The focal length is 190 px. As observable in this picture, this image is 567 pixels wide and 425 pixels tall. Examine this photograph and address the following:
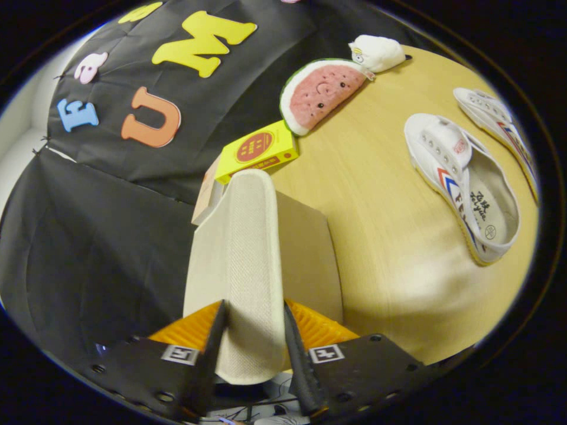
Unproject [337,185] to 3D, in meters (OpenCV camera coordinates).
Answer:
(0.109, -0.063, 0.369)

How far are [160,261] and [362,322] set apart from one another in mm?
948

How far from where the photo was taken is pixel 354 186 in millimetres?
333

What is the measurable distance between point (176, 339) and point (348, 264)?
0.262 meters

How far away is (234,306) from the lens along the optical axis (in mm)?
120

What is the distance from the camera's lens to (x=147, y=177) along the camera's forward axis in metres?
0.827

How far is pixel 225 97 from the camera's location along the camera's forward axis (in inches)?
23.69

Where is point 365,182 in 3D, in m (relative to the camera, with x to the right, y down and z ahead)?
(0.149, -0.062, 0.317)

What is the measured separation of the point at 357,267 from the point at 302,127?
41.5 cm

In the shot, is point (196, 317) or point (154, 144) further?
point (154, 144)

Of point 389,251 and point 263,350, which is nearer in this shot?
point 263,350

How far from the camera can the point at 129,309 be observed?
0.572 metres

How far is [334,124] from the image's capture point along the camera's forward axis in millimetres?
457

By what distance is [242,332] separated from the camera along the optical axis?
10.6 centimetres

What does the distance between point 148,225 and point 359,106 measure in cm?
107.7

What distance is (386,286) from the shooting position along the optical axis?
21.3 centimetres

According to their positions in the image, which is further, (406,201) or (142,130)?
(142,130)
